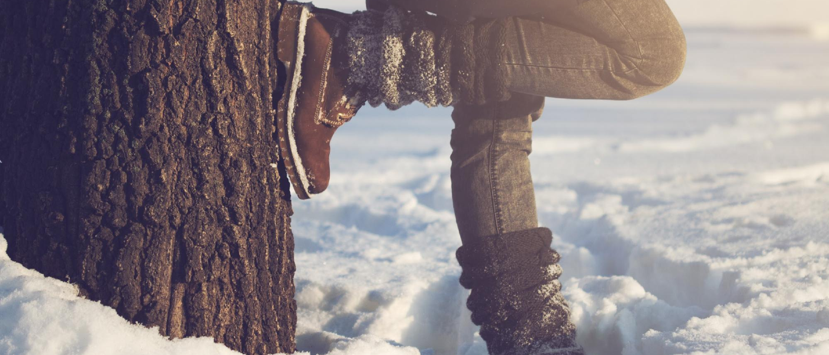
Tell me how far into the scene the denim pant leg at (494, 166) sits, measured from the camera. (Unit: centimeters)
149.2 cm
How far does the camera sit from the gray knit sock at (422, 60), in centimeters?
137.6 cm
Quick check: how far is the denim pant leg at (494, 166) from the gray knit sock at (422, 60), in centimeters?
21.1 cm
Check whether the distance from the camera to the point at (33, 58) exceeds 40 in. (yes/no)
Yes
